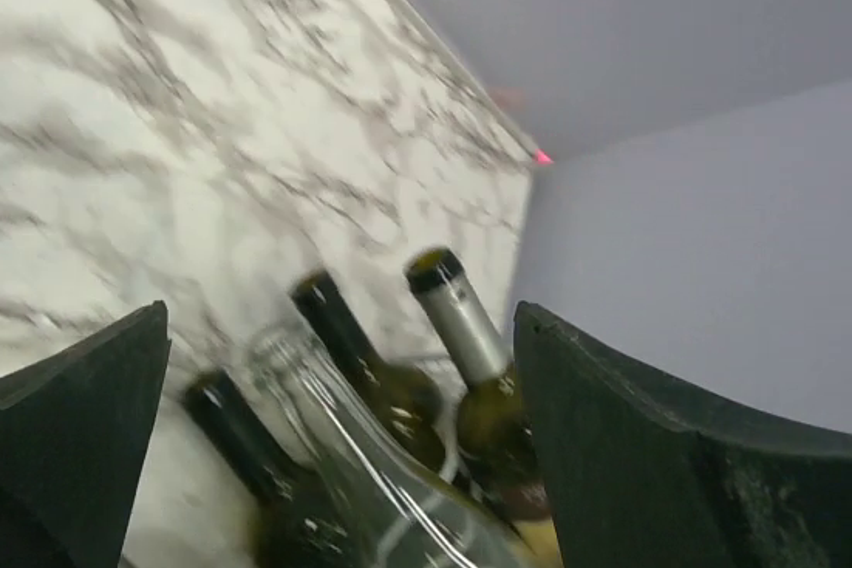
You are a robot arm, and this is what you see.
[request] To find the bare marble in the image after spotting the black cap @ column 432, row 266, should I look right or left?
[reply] left
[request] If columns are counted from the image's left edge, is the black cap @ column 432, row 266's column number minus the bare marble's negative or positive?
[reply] positive
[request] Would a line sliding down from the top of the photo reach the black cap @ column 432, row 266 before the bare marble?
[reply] no
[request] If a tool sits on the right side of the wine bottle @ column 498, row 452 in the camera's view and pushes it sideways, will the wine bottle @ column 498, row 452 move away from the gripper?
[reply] no
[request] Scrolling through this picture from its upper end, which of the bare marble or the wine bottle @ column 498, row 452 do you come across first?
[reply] the bare marble
